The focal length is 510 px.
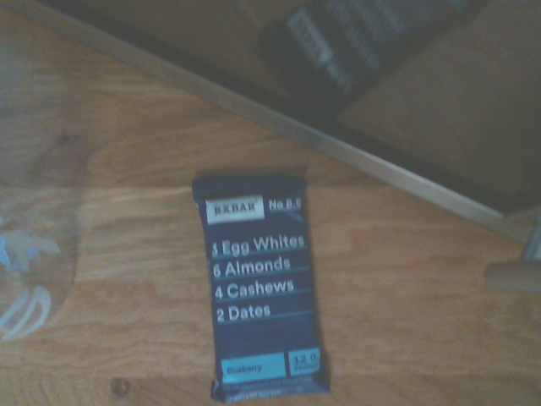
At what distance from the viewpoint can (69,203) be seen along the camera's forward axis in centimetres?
28.7

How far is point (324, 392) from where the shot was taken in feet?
0.887

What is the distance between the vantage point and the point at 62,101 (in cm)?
29.4

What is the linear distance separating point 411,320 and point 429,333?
0.012 meters

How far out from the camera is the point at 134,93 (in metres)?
0.294

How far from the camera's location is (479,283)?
28.1 centimetres

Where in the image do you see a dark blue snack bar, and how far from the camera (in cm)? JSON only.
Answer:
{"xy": [262, 292], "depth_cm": 27.2}

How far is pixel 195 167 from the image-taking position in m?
0.289

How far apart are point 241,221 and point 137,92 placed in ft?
0.316

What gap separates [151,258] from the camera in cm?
28.2

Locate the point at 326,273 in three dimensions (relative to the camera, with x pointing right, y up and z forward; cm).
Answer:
(3.0, -4.1, 28.1)

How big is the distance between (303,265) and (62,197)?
5.46 inches

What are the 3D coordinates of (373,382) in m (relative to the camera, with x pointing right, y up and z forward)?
(0.054, -0.098, 0.274)

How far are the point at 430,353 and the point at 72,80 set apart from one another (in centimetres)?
25.0

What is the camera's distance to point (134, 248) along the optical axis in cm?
28.3
